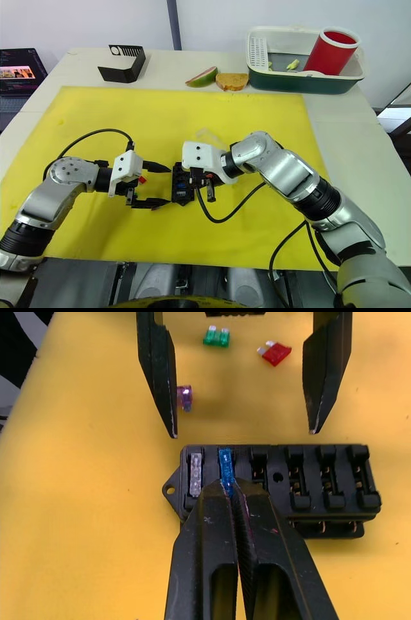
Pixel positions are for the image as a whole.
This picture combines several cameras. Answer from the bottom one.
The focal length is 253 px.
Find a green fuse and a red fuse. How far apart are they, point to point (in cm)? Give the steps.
Green fuse: pixel (217, 336), depth: about 17.6 cm
Red fuse: pixel (276, 353), depth: about 17.1 cm
Difference in the image plane: about 4.2 cm
Depth difference = 17.6 - 17.1 = 0.5 cm
Total distance = sqrt(difference in the image plane^2 + depth difference^2) = sqrt(4.2^2 + 0.5^2) = 4.2 cm
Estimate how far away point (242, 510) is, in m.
0.07
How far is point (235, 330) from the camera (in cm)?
18.3
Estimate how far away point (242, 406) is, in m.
0.16
